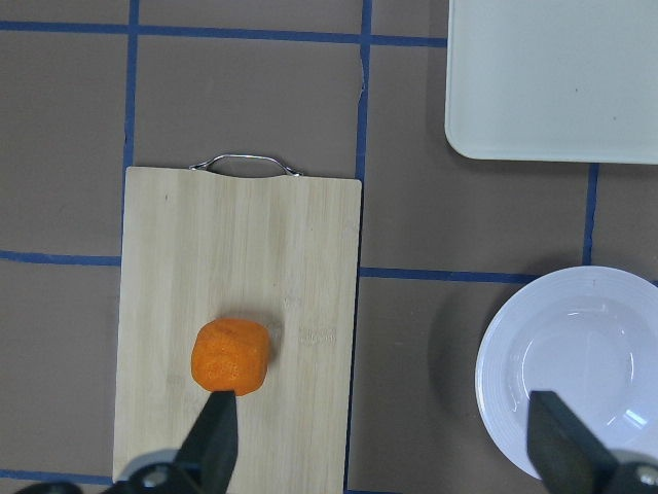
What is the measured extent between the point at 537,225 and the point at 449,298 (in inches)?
4.64

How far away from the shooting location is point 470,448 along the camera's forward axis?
50.5 centimetres

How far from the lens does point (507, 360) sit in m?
0.478

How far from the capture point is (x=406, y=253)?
1.634 ft

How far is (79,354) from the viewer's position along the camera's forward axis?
0.507 m

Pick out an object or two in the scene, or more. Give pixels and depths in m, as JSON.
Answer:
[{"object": "orange", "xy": [231, 355], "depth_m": 0.427}]

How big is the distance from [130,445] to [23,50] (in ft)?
1.403

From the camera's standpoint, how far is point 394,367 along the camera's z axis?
50.2 centimetres

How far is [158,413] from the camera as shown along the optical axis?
0.497m

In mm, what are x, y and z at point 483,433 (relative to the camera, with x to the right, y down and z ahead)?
(161, 195, 505)

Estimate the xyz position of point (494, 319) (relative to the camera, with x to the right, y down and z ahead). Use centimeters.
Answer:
(15.9, 6.9, 46.6)

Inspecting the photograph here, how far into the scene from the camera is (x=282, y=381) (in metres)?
0.494

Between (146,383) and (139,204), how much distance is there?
186 mm

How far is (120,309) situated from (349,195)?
26.4 cm

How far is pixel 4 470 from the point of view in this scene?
0.513 metres
